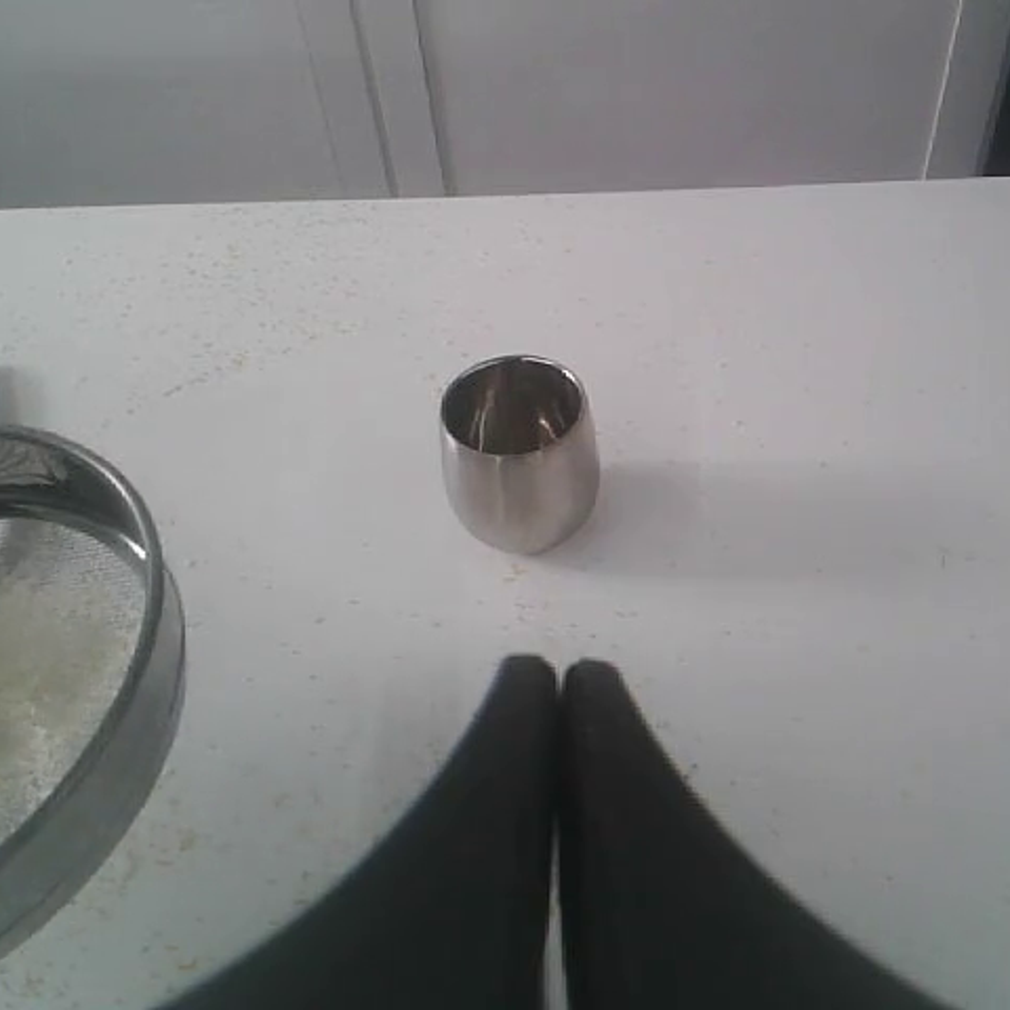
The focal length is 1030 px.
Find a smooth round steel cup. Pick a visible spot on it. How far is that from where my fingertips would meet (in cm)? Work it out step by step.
Where the fingertips would meet: pixel (554, 738), depth: about 12.0 cm
Smooth round steel cup: pixel (516, 430), depth: about 50.4 cm
Ahead = object depth - fingertip depth = 50.4 - 12.0 = 38.4 cm
Right of the fingertips: about -2.0 cm
Down from the fingertips: about -4.8 cm
Total distance = sqrt(ahead^2 + right^2 + down^2) = sqrt(38.4^2 + (-2.0)^2 + (-4.8)^2) = 38.8 cm
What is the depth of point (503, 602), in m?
0.484
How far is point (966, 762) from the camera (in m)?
0.412
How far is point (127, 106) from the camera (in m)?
1.133
